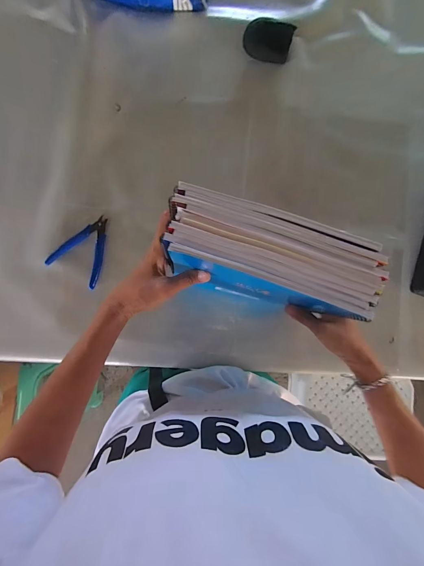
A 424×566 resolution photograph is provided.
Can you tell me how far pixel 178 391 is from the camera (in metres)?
0.413

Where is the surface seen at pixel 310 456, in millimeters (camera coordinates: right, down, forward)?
(78, 138, 235)

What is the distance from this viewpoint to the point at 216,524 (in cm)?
18.2

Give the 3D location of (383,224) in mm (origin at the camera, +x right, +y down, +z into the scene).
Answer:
(310, -106, 535)

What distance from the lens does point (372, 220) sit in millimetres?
532

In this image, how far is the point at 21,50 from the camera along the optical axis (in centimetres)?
48.9

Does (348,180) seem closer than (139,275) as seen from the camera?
No

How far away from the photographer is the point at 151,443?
0.243 metres

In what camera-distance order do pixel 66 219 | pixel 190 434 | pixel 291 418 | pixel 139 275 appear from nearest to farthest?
pixel 190 434, pixel 291 418, pixel 139 275, pixel 66 219

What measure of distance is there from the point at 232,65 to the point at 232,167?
0.174 metres

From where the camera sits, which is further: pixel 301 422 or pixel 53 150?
pixel 53 150

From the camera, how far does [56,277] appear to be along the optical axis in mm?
486

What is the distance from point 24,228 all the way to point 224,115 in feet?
1.286

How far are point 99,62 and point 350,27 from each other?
45.2 cm

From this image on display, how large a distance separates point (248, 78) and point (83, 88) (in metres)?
0.283

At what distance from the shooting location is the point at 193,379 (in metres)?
0.428

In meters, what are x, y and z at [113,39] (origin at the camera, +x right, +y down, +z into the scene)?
(-0.169, -0.418, 0.507)

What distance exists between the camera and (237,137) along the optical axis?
20.59 inches

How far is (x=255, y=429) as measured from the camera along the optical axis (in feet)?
0.876

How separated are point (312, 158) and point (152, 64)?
1.059 ft

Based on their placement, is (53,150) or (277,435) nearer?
(277,435)

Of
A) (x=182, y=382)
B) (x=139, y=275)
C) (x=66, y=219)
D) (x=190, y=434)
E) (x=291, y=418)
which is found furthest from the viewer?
(x=66, y=219)

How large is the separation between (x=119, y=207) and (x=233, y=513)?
1.469 ft
